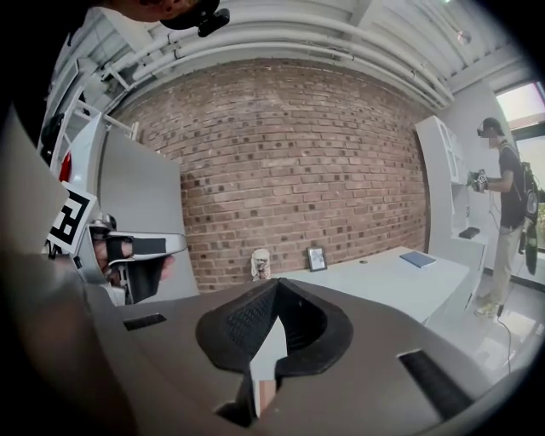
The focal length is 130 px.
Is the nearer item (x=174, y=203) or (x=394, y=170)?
(x=174, y=203)

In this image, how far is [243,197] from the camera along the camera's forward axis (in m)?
0.742

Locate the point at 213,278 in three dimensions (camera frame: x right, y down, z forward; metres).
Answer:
(-0.429, 0.406, 0.754)

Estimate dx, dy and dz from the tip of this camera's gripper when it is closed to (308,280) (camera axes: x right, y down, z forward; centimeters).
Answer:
(17.6, 29.8, 55.0)

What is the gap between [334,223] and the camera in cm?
79.2

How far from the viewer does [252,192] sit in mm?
745

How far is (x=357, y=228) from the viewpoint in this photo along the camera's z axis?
0.808 meters

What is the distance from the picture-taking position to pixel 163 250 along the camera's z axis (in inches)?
5.21

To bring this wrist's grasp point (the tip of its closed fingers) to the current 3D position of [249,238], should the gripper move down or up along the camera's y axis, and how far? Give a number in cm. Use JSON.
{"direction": "down", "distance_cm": 8.0}

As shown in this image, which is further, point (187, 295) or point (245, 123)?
point (245, 123)

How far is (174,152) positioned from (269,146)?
26.09 inches

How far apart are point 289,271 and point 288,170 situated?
630 mm

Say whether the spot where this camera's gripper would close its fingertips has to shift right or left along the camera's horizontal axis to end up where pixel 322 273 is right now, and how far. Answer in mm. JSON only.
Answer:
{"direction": "right", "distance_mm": 270}

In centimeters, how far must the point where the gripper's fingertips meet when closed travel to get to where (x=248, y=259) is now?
71.3

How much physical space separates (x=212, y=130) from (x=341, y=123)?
2.954 feet

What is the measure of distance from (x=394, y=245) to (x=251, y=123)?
1436 millimetres

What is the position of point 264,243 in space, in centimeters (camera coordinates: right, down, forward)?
(-8.2, 15.9, 76.6)

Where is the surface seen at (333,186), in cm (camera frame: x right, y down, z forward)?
(35.6, -19.9, 77.9)

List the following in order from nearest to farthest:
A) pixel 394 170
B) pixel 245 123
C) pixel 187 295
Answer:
pixel 187 295 → pixel 245 123 → pixel 394 170

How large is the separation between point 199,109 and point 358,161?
119.7 cm

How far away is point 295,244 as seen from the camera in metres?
0.781

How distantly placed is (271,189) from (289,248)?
1.226 ft

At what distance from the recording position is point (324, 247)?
2.610 feet

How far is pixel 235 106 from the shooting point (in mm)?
700

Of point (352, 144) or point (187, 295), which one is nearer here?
point (187, 295)

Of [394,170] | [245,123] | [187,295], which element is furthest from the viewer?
[394,170]

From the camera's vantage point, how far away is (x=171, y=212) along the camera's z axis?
21.79 inches
